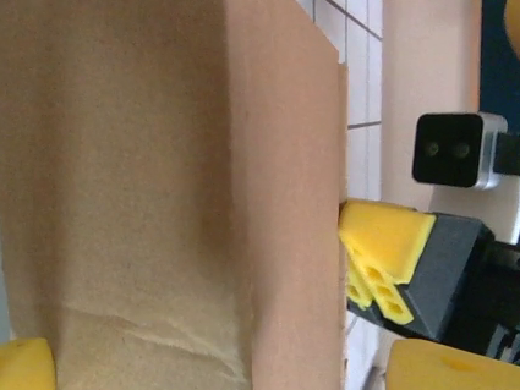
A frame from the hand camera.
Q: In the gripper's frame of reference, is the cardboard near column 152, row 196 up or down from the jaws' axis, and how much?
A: 0.033 metres up.
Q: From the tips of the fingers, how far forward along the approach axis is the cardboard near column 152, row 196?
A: 0.005 metres.
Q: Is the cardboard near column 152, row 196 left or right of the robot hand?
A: Left.
